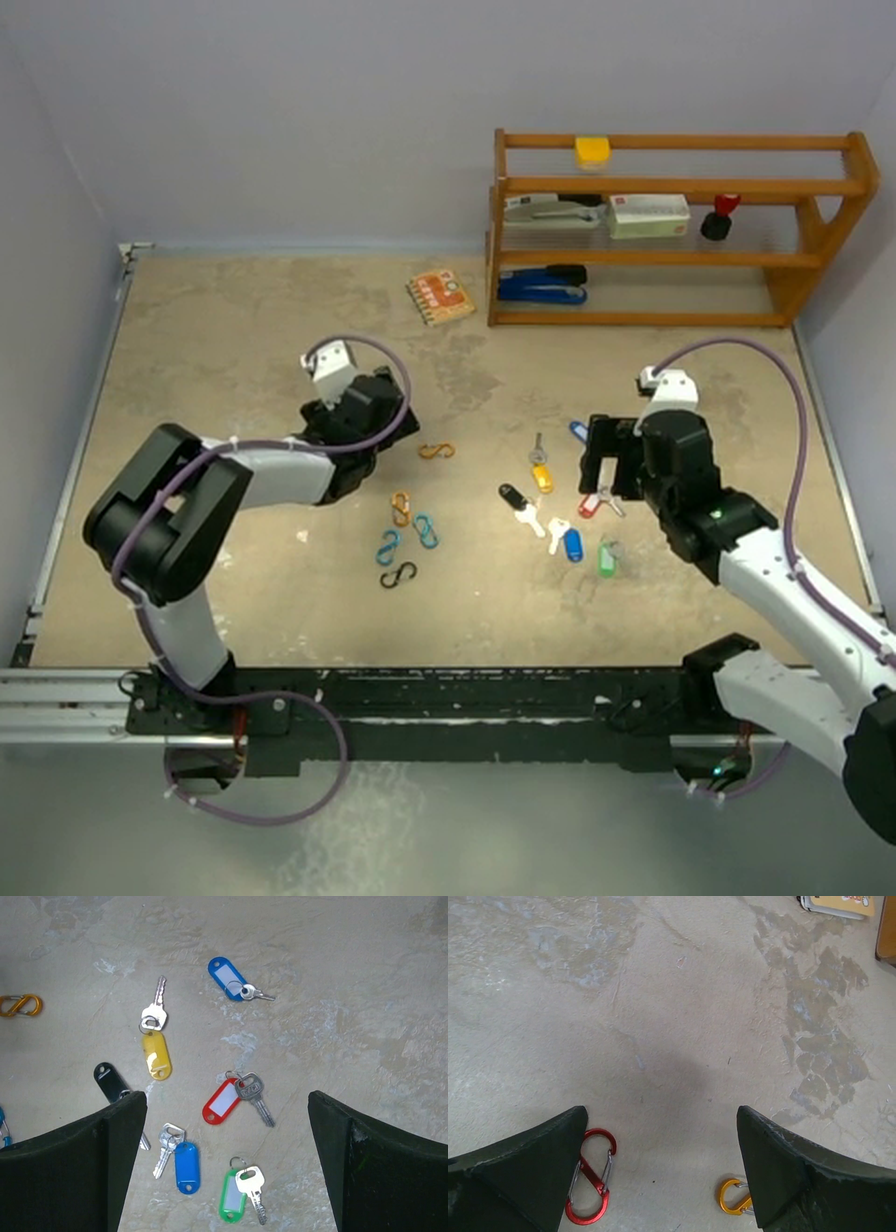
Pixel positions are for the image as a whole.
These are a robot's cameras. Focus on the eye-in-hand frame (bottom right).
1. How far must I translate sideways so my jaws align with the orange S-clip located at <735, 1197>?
48 mm to the right
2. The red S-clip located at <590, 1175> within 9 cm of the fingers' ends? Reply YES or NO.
YES
